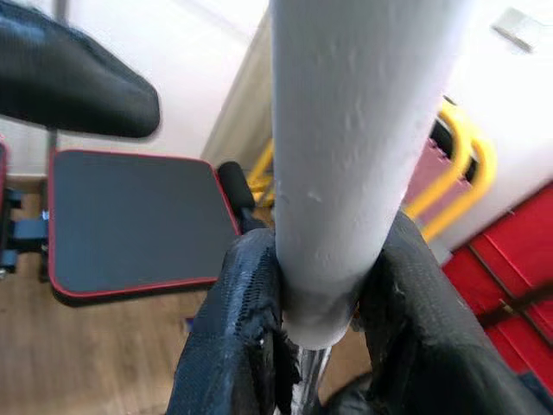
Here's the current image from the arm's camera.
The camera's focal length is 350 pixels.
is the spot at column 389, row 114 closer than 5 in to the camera Yes.
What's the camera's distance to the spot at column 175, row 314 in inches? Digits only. 38.3
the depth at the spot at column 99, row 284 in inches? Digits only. 18.5
